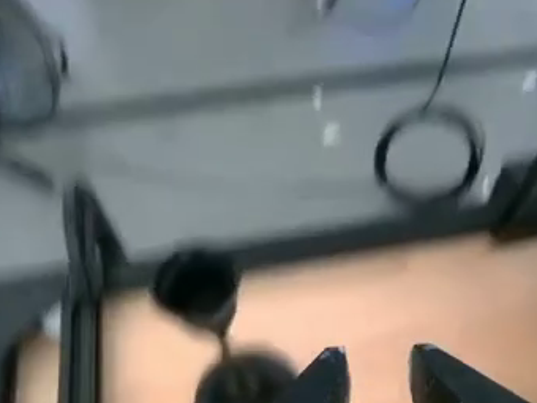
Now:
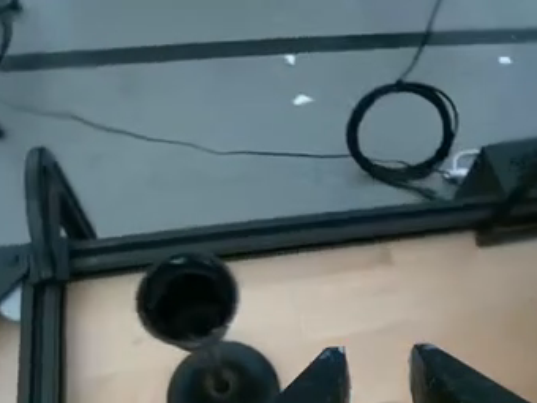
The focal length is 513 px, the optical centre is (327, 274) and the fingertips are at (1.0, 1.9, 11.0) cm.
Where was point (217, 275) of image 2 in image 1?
[222, 265]
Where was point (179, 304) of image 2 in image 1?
[190, 295]
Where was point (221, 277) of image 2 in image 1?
[226, 266]
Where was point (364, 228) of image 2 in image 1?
[381, 234]
